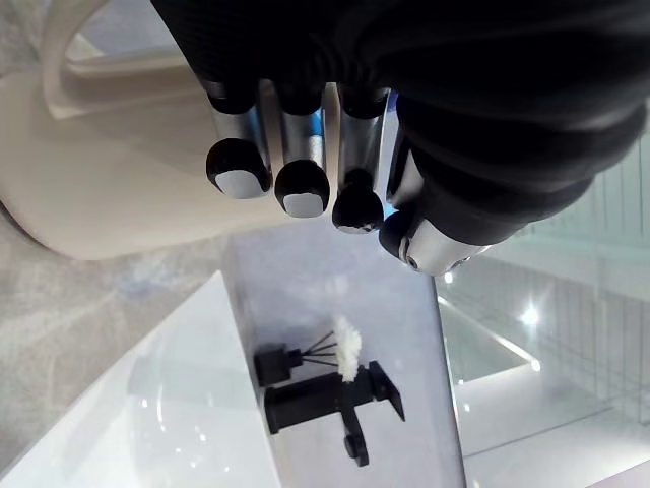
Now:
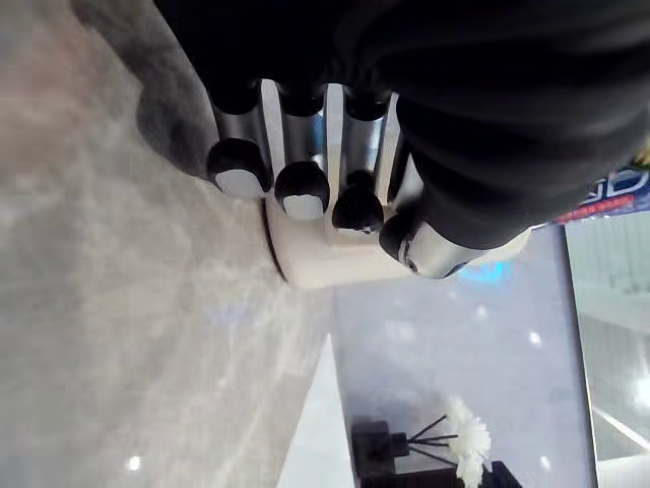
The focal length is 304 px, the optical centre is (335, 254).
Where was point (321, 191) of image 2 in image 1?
on the gripper
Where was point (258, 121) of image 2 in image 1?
on the gripper
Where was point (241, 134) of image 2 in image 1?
on the gripper
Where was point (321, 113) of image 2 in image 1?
on the gripper
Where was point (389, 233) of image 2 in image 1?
on the gripper
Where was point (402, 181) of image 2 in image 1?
on the gripper
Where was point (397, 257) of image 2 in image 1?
on the gripper
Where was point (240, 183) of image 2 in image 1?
on the gripper
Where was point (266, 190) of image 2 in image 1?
on the gripper
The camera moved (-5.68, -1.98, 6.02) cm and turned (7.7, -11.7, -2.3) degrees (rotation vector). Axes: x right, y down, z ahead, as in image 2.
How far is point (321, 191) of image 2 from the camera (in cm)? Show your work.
Match in image 1: it moves with the camera, so can't triangulate
Depth by eye ≈ 9.1 cm
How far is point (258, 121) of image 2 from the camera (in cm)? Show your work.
Match in image 1: it moves with the camera, so can't triangulate
Depth by eye ≈ 8.8 cm
